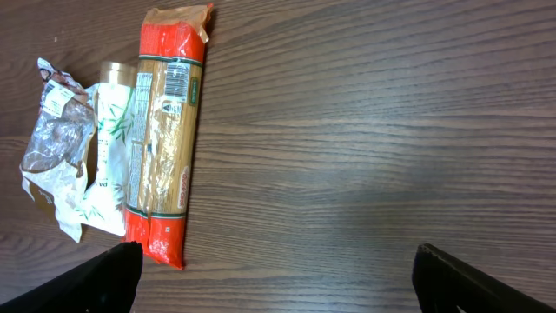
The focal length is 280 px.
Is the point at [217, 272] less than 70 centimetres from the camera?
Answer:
Yep.
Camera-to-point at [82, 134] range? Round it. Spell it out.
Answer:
Thirty-seven centimetres.
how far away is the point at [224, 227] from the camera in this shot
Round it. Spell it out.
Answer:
Thirty-three centimetres.
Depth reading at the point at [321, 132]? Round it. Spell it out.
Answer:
Thirty centimetres.
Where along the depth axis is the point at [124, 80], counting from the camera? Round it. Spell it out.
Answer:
Thirty-four centimetres.
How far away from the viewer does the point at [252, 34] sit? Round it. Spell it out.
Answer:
Thirty-three centimetres.
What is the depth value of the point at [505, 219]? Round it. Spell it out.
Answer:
Twenty-four centimetres.
